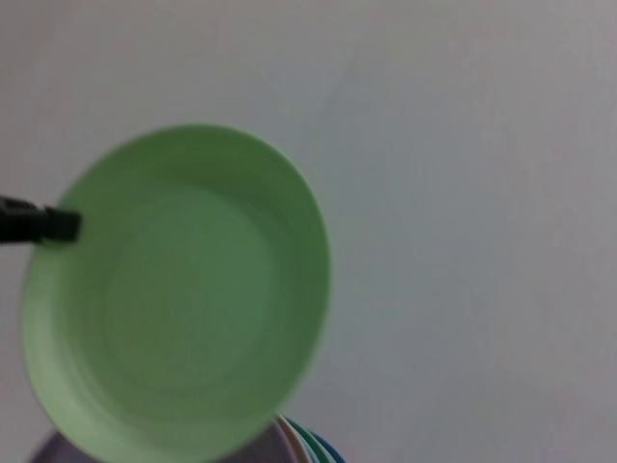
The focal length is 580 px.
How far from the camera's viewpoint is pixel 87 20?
26.53 inches

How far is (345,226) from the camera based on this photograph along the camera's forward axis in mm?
628

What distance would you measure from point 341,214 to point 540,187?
204 mm

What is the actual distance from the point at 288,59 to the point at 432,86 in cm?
17.0

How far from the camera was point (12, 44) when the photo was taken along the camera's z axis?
26.64 inches

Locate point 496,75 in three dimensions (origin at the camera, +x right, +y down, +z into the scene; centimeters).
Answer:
(19.8, -17.1, 64.0)

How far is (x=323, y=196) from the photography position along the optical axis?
64.0 cm

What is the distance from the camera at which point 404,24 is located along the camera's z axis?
2.207 ft

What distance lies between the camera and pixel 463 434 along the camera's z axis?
1.717 feet

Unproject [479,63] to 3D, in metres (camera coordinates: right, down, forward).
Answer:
(0.181, -0.187, 0.648)

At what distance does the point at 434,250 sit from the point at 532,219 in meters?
0.101

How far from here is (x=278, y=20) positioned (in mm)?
686

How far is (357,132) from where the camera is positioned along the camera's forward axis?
2.158 ft

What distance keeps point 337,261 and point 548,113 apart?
26.9cm

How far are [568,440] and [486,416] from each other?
0.069 meters

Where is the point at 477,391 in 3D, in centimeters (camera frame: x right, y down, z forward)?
(14.9, 14.5, 54.0)

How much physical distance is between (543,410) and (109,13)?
2.026 ft

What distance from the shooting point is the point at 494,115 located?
62.9 centimetres
